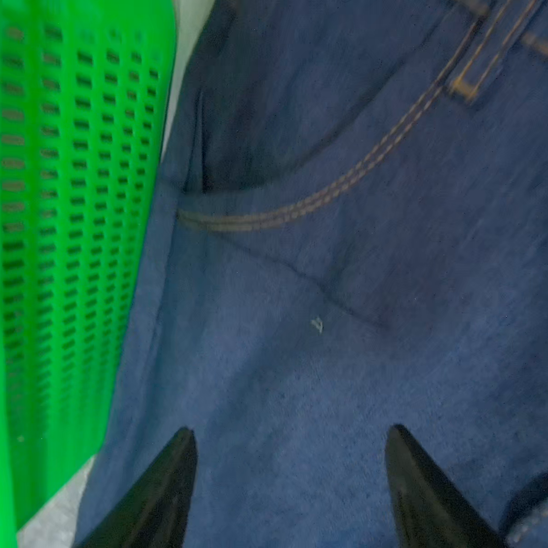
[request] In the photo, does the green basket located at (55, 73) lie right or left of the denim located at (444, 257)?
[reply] Left
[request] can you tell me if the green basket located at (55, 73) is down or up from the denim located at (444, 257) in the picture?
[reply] Up
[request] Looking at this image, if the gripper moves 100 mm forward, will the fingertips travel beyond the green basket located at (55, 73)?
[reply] Yes
